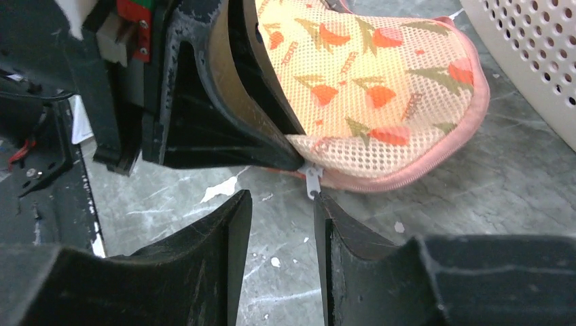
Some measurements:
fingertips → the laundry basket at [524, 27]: 18 centimetres
